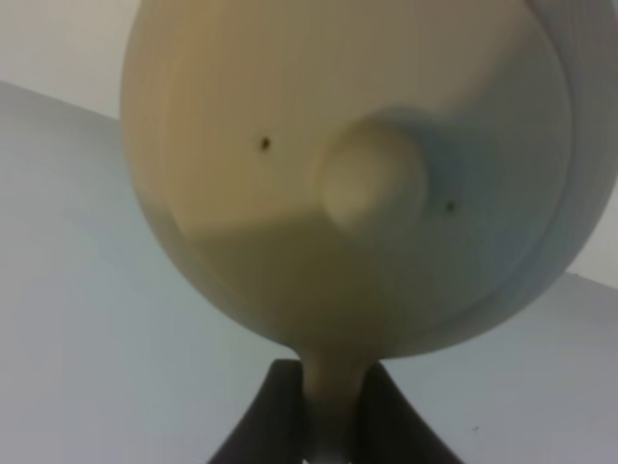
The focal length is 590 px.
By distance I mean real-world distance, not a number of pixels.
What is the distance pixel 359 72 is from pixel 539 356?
0.349 metres

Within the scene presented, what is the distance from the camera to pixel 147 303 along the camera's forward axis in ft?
1.355

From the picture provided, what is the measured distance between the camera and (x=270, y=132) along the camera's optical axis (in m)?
0.077

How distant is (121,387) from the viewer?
1.299 feet

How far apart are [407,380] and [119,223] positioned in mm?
231

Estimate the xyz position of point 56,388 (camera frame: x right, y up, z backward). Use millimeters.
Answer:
(-169, -106, -396)

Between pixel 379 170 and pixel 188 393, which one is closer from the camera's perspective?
pixel 379 170

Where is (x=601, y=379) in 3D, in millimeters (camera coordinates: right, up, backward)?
(184, -95, -374)

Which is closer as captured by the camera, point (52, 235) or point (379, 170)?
point (379, 170)

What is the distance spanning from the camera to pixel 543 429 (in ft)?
1.190

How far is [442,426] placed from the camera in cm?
36.2

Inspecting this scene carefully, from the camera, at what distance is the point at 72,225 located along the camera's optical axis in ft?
1.410

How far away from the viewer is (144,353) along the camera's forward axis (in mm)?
402

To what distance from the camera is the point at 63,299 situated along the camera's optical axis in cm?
41.3

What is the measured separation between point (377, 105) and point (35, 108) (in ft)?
1.481

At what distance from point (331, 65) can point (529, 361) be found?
0.348 m

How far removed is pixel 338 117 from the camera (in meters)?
0.075

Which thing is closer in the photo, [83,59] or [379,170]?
[379,170]

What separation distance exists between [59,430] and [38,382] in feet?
0.118

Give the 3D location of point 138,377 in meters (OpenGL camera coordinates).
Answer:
(-0.114, -0.099, -0.397)

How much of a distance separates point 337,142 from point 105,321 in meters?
0.370
